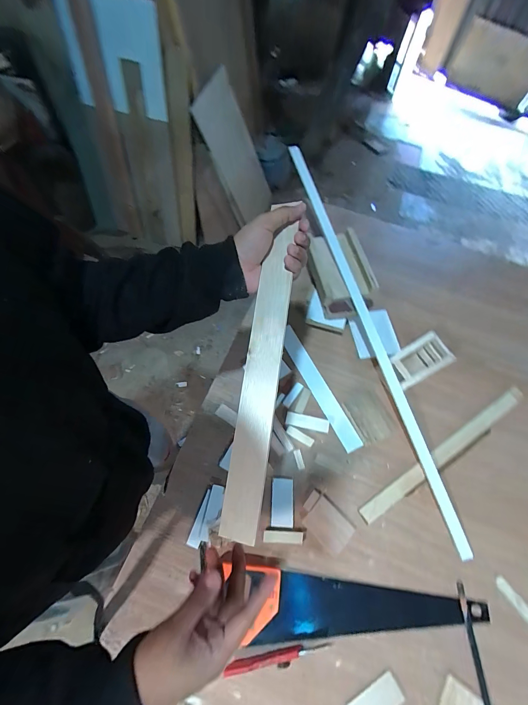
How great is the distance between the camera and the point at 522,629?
0.552 meters

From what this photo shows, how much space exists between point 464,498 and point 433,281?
0.572m

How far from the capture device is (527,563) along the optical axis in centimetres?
59.3

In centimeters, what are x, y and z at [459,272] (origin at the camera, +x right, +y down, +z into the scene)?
(59.3, -24.3, 92.2)

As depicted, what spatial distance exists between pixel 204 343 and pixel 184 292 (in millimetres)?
1246

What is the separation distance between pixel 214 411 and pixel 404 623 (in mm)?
531

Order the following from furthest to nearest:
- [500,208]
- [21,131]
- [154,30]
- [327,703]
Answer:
1. [500,208]
2. [21,131]
3. [154,30]
4. [327,703]

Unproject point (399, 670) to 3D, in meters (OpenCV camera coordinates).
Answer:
(0.231, 0.540, 0.516)

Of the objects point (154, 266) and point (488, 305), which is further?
point (488, 305)

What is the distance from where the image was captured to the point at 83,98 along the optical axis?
164.1cm

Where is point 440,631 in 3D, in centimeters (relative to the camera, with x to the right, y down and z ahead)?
(31.6, 49.8, 54.4)

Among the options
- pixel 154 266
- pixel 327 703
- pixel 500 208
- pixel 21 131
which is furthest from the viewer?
pixel 500 208

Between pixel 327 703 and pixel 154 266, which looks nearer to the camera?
pixel 154 266

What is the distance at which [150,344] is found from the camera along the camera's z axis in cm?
160.6

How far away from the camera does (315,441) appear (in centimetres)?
67.0

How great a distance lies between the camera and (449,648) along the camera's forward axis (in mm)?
534

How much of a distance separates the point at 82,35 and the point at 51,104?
455 millimetres

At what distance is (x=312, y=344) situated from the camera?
0.780 m

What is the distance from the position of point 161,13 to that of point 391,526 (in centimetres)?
197.3

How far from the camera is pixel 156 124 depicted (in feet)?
5.086

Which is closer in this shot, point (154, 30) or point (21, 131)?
point (154, 30)

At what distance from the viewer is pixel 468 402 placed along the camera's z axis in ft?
2.379

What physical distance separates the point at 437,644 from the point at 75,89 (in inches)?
101.95
